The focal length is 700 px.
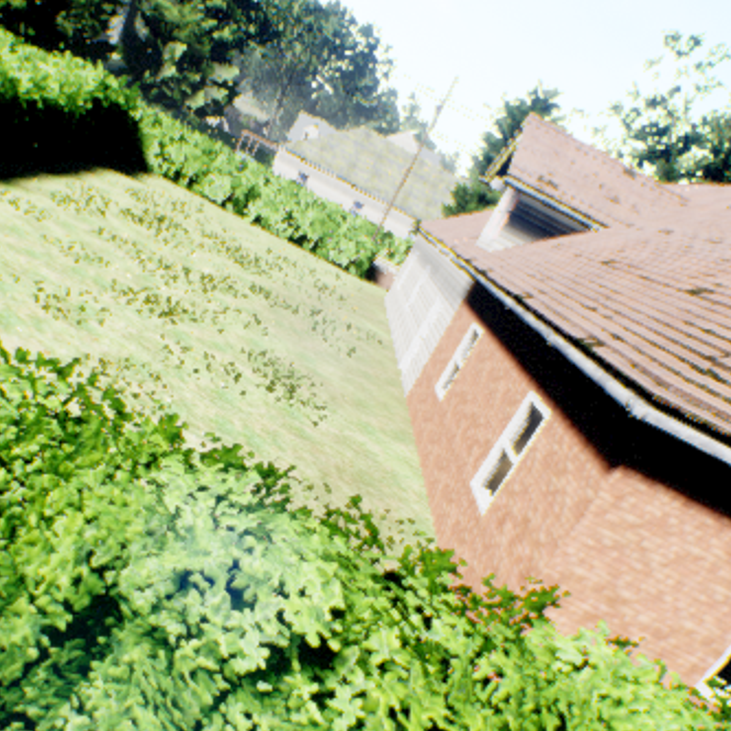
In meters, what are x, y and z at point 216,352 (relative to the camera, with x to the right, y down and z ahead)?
(-2.91, -0.22, 13.31)

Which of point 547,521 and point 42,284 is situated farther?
point 42,284

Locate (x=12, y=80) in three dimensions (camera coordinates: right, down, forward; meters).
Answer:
(-9.70, -7.74, 18.95)

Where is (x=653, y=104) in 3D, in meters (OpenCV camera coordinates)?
(18.73, -17.08, 51.53)

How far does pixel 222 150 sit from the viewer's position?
161 feet

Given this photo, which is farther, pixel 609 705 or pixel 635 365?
pixel 635 365

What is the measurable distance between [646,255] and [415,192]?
162 ft

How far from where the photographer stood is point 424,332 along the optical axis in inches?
779

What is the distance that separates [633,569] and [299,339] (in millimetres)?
11568

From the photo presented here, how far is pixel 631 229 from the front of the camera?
16.3 metres

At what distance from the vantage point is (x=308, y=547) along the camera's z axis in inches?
139

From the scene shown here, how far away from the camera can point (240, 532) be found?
12.2 ft

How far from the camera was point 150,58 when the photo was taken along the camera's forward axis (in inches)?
3022

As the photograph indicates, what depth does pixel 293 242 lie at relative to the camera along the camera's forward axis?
1353 inches

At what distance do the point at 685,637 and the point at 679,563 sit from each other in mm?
884

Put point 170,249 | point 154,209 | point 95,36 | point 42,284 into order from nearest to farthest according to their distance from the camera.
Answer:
point 42,284
point 170,249
point 154,209
point 95,36

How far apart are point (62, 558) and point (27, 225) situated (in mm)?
13915

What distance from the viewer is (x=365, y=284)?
33950mm

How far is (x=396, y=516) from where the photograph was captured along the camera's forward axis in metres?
10.4

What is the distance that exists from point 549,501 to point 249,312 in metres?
11.2

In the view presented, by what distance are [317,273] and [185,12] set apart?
196 feet

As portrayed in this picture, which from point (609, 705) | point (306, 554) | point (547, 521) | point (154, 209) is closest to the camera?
point (306, 554)

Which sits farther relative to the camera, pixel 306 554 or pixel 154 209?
pixel 154 209
